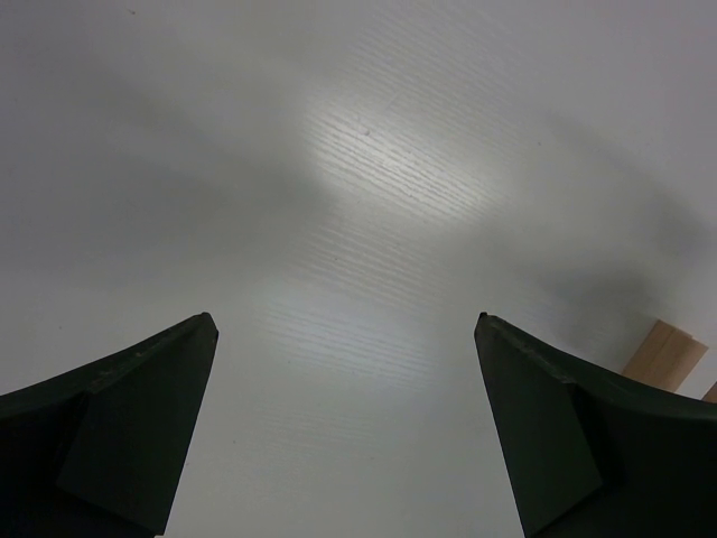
the spot at pixel <308, 251> to the table at <369, 168> dist (millimeters)	57
the spot at pixel <452, 382> camera depth (millimeters)	315
distance between the spot at pixel <104, 408> and the spot at pixel <179, 223> (millimeters)	152
